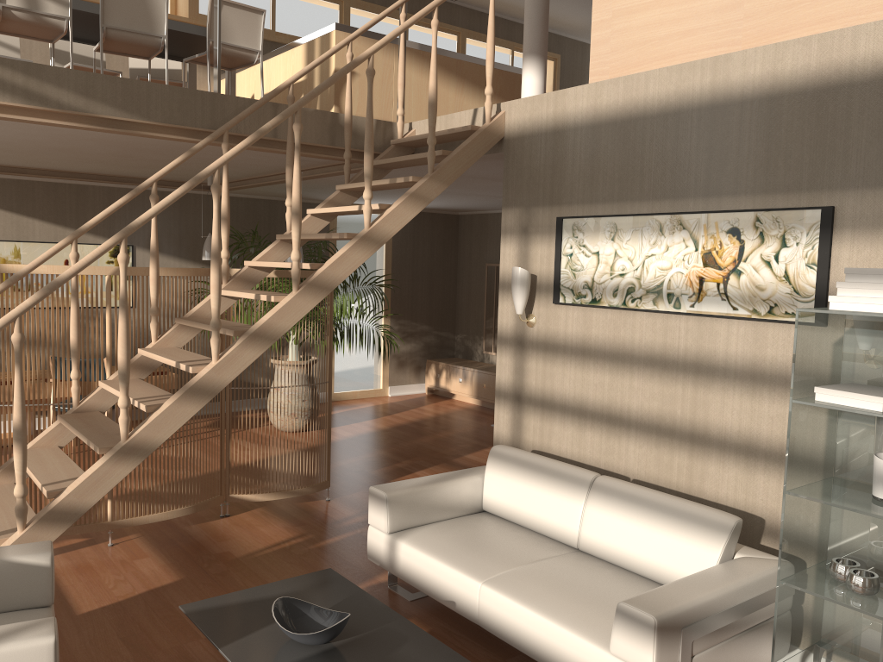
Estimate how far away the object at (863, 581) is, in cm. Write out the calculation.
Edge pixels: (846, 581), (879, 581)
True size ≈ 11.1 cm
Apparent size = 879 - 846 = 33 px
Focal length ≈ 760 px
Distance from the camera = focal length × true size / apparent size = 760 × 11.1 / 33 = 255.6 cm
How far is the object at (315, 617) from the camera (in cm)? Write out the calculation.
Edge pixels: (272, 605), (344, 626)
True size ≈ 28.1 cm
Apparent size = √((344 - 272)² + (626 - 605)²) = 75 px
Distance from the camera = focal length × true size / apparent size = 760 × 28.1 / 75 = 284.7 cm
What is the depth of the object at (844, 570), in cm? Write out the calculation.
Edge pixels: (829, 565), (861, 565)
True size ≈ 11.0 cm
Apparent size = 861 - 829 = 32 px
Distance from the camera = focal length × true size / apparent size = 760 × 11.0 / 32 = 261.2 cm
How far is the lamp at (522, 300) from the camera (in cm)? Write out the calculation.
Edge pixels: (524, 268), (522, 321)
True size ≈ 30.5 cm
Apparent size = √((524 - 522)² + (321 - 268)²) = 53 px
Distance from the camera = focal length × true size / apparent size = 760 × 30.5 / 53 = 437.4 cm
